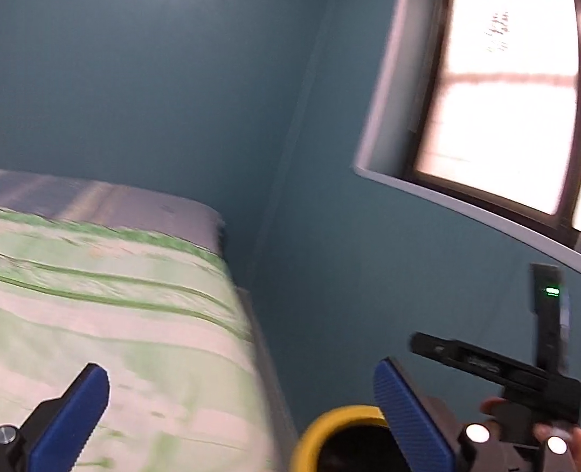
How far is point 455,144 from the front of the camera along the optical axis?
91.0 cm

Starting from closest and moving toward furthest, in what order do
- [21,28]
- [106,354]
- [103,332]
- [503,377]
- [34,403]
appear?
[503,377]
[34,403]
[106,354]
[103,332]
[21,28]

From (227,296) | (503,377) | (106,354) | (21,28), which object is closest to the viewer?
(503,377)

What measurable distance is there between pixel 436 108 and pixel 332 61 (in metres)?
0.682

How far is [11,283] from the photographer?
18.01 inches

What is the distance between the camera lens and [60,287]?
510 millimetres

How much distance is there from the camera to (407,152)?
109.1 centimetres

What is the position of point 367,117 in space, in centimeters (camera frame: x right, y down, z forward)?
(27.1, -40.7, 107.1)

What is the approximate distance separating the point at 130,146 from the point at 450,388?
5.692ft

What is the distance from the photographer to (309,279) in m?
1.224

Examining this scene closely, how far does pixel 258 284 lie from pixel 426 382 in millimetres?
1261

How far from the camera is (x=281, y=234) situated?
5.312ft

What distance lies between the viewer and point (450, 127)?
0.936 metres

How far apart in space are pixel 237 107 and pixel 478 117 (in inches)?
48.68

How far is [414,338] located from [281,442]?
2.955 ft

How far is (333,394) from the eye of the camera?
0.871 metres

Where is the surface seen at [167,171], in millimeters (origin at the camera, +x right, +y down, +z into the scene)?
(-646, -361, 1674)

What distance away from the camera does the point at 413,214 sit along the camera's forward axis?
768 millimetres

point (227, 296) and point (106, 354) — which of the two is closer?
point (106, 354)

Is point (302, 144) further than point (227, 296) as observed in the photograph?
Yes

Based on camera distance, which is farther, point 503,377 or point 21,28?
point 21,28

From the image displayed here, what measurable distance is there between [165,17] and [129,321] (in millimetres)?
1664

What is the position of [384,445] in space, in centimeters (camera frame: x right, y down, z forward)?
(15.9, 31.7, 42.8)
